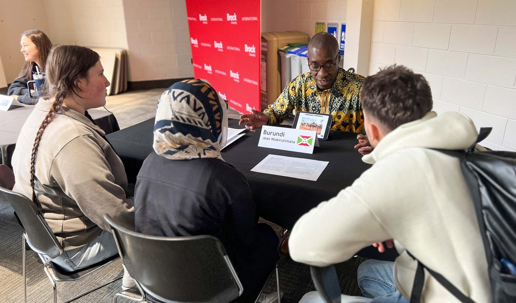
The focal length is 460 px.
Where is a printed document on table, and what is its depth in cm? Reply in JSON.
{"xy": [291, 167], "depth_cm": 193.3}
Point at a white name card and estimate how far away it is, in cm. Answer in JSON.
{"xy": [288, 139], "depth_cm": 212.4}
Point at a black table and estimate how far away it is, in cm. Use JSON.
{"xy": [267, 187], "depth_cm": 181.8}
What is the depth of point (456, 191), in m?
1.167
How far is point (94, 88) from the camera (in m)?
1.968
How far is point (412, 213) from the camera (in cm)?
116.6
